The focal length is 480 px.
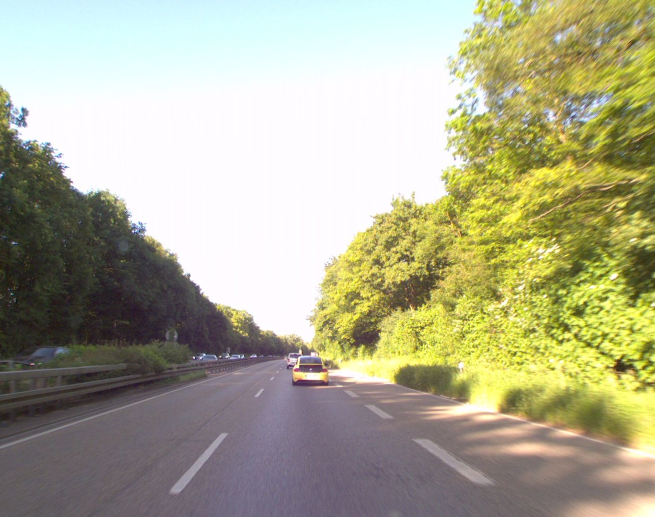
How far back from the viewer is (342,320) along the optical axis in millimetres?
52783

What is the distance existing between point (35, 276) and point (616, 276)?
4180 centimetres

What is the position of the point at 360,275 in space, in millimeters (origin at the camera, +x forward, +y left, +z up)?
(53446, -3302, -2024)

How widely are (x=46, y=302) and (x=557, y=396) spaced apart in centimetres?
4221

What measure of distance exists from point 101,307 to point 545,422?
52.9 meters

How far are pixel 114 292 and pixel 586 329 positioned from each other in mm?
59178

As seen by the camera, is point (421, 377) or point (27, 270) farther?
point (27, 270)

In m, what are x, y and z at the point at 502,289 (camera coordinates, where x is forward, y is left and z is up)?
(24.59, -8.47, -1.64)

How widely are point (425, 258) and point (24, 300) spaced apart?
118ft

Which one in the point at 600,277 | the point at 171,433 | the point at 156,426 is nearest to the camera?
the point at 171,433

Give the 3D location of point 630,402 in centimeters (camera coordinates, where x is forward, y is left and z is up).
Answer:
(847, -520, -249)

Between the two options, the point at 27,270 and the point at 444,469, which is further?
the point at 27,270

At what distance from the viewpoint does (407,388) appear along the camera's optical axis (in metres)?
21.9

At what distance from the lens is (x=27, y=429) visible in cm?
874

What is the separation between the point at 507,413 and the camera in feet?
40.0

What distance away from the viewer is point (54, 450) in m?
6.93

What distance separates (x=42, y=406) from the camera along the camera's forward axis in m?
10.7

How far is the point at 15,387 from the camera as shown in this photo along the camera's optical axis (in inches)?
409

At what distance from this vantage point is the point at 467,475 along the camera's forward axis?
18.7 ft

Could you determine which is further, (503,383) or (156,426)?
(503,383)

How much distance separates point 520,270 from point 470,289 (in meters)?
8.02

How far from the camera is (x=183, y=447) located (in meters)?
7.31

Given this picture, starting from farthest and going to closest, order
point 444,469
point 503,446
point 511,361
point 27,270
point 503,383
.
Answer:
point 27,270, point 511,361, point 503,383, point 503,446, point 444,469
